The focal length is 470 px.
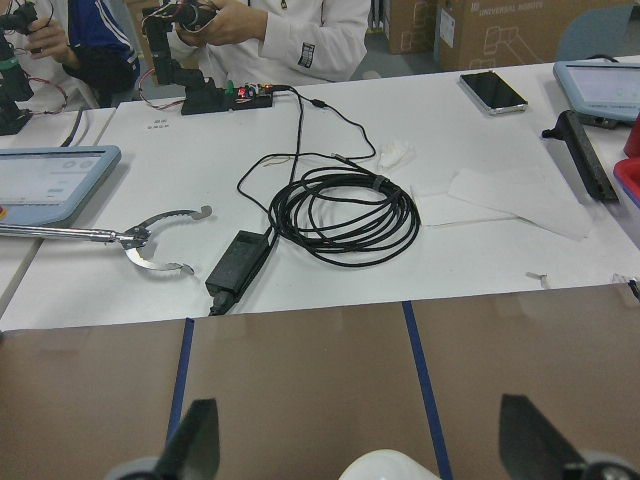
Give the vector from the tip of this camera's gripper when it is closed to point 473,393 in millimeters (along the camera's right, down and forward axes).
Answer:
(127, 83, 266)

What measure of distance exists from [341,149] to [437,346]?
0.485m

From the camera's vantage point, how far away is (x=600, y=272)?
60.4 cm

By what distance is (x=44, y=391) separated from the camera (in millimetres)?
463

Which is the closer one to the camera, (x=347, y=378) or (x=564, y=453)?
(x=564, y=453)

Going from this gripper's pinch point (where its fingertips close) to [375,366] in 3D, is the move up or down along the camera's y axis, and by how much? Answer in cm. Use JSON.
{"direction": "down", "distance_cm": 6.6}

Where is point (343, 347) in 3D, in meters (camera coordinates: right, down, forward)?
(0.022, 0.109, 0.471)

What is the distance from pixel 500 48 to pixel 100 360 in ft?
8.136

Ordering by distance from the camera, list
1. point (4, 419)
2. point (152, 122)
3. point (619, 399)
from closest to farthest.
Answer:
point (619, 399) < point (4, 419) < point (152, 122)

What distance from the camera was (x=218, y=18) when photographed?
3.355ft

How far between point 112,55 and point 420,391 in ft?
3.990

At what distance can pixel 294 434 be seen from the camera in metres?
0.414

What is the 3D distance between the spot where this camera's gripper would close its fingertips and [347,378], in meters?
0.297

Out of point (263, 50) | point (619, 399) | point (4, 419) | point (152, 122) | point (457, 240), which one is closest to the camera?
point (619, 399)

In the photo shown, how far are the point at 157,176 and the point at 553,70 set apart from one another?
0.829 meters

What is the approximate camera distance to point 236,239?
0.664 m

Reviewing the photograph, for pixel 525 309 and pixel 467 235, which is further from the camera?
pixel 467 235

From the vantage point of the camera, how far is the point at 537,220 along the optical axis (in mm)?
681

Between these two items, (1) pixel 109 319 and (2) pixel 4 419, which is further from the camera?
(1) pixel 109 319

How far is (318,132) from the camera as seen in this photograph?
0.905 metres

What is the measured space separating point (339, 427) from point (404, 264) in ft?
0.927

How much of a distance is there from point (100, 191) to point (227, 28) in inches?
18.92

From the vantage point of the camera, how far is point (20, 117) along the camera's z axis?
1.023 meters

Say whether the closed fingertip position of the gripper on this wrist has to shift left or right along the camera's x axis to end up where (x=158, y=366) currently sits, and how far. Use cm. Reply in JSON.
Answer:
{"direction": "left", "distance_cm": 17.8}

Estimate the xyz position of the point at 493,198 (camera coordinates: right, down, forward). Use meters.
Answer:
(0.266, -0.064, 0.722)

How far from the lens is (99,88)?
4.043 ft

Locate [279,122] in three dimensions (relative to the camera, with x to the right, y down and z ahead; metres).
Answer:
(-0.086, -0.238, 0.941)
